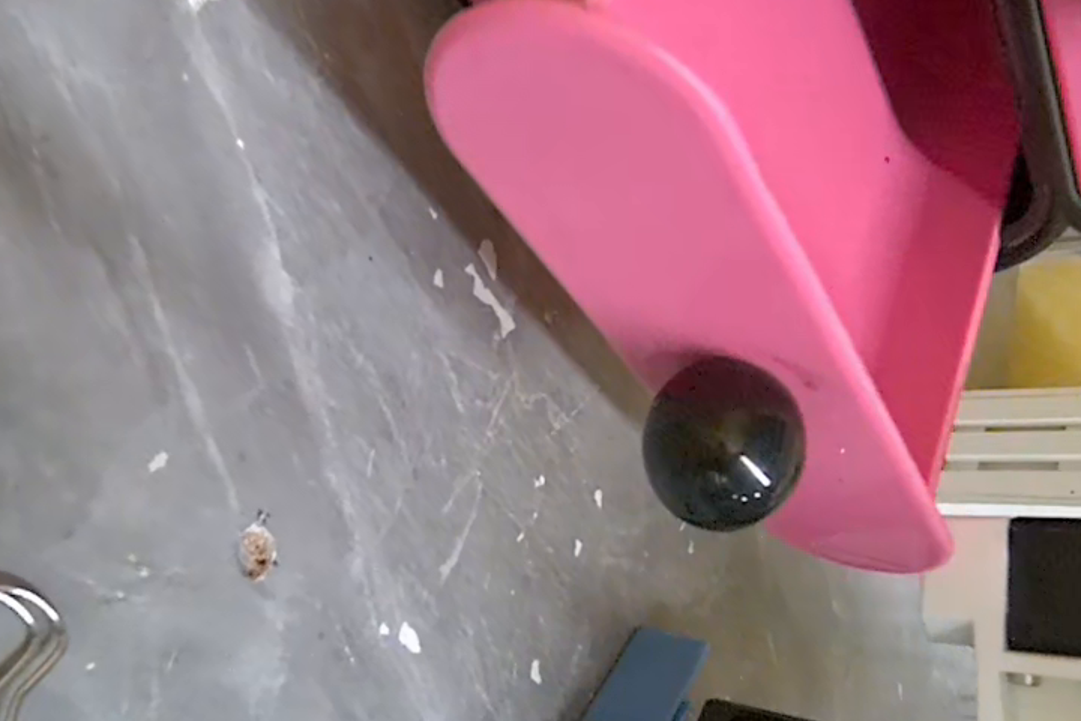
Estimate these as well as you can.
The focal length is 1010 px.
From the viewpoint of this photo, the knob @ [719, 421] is 18.1 cm away.
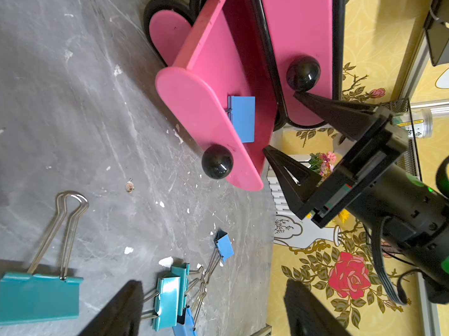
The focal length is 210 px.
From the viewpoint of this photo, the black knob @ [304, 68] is 19.6 cm away.
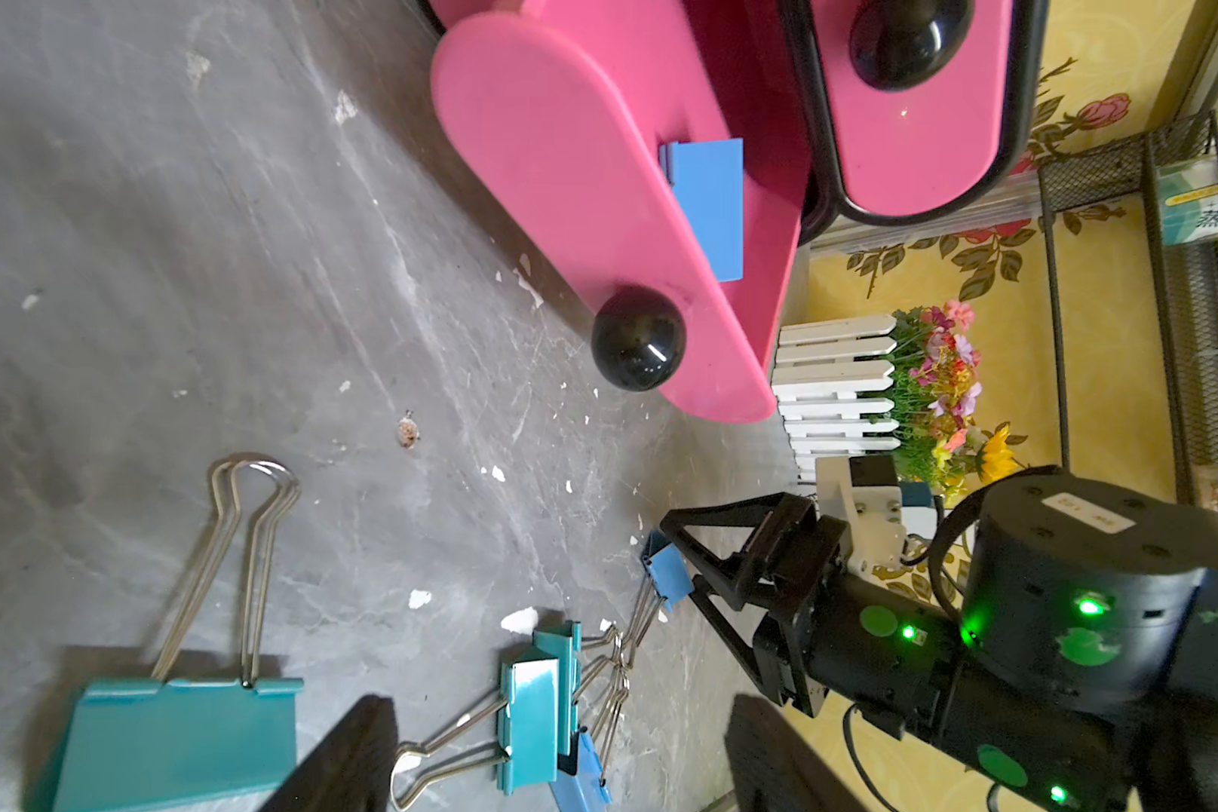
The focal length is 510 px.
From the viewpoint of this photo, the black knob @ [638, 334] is 14.9 cm away.
